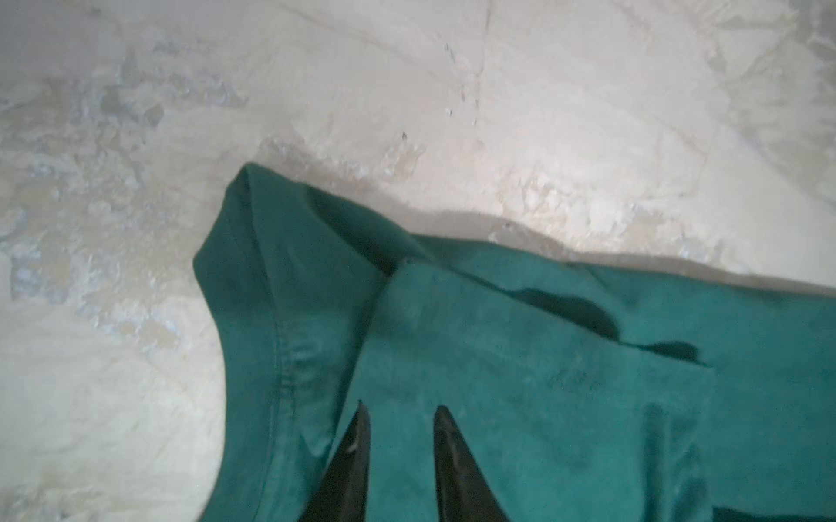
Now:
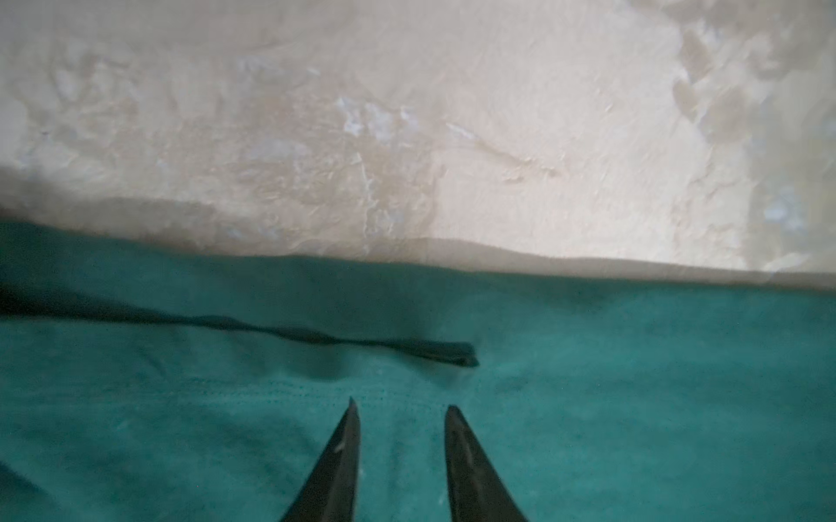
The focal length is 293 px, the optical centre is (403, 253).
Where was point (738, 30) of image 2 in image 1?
out of view
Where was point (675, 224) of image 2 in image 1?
out of view
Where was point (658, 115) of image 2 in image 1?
out of view
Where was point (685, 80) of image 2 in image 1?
out of view
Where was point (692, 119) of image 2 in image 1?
out of view
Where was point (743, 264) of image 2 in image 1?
out of view
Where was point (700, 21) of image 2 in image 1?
out of view
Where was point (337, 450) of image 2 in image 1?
on the gripper
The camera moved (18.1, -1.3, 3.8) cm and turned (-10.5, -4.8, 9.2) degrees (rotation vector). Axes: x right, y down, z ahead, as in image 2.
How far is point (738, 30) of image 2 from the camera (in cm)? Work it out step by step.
In image 1: out of view, so can't triangulate
Depth ~ 10.6 cm
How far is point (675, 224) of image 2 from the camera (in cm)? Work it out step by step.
In image 1: out of view, so can't triangulate
Depth ~ 11.8 cm
